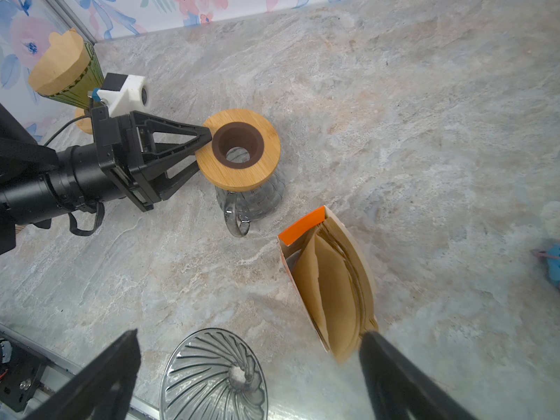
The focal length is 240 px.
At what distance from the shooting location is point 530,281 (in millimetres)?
285

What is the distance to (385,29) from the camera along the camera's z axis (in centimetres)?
44.9

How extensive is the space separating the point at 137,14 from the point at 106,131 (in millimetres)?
642

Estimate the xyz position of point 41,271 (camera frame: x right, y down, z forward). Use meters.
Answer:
(-0.458, 0.112, 0.397)

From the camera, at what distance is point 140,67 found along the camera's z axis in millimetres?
563

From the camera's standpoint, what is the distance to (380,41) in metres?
0.442

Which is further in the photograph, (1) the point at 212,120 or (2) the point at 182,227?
(2) the point at 182,227

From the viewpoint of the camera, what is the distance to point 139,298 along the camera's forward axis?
34.6 centimetres

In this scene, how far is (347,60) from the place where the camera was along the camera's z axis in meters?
0.441

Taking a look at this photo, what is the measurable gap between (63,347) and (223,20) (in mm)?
708

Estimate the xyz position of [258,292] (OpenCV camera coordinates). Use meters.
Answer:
(-0.032, 0.107, 0.323)

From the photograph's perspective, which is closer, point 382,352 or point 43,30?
point 382,352

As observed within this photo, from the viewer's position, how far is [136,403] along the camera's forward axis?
7.5 cm

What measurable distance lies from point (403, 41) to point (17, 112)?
913 mm

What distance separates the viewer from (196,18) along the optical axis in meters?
0.591

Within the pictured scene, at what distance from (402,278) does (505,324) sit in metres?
0.096

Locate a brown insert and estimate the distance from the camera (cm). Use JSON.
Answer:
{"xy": [238, 149], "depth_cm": 30.3}

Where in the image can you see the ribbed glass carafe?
(252, 200)

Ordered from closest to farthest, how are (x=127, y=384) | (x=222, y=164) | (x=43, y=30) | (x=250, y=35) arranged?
(x=127, y=384) → (x=222, y=164) → (x=250, y=35) → (x=43, y=30)
